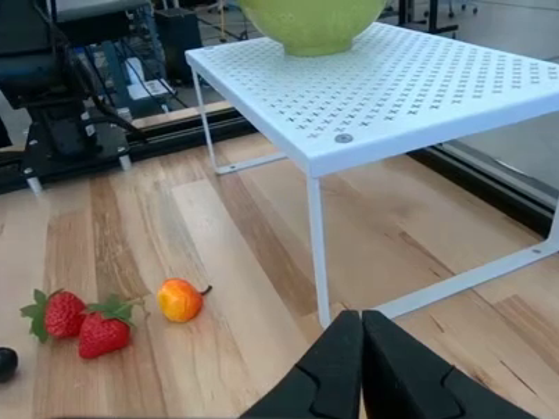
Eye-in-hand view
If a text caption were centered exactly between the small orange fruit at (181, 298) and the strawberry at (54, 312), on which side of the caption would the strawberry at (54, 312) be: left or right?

left

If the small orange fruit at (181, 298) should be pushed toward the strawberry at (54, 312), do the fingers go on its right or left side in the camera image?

right

